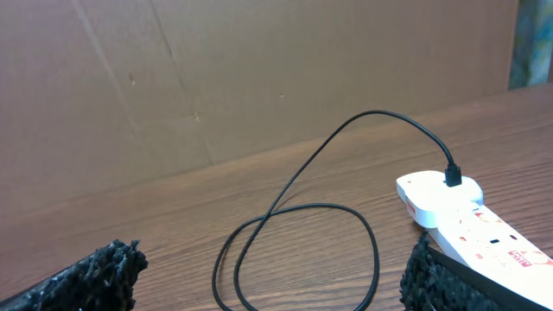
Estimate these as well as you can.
I want to know how far pixel (250, 279) is from the camera. (Unit: cm) Digits only. 32.7
Tell me the distance from the viewpoint to pixel (169, 107). (Unit: cm) Digits only. 60.6
How far would I have to move to get from pixel (77, 267) to pixel (273, 177) in a straight line, in cm? Digits only. 45.7
Which is farther away in this picture, pixel (273, 177) or pixel (78, 151)? pixel (78, 151)
Need depth of pixel (120, 212) from the camera. (Unit: cm) Digits only. 56.5
Is pixel (431, 187) or is pixel (77, 267) the farther one from the camera? pixel (431, 187)
How far is pixel (431, 187) from pixel (250, 279), in cm? Digits only. 23.0
Distance between pixel (169, 107) and pixel (78, 151) please
(Unit: cm) Digits only. 25.1
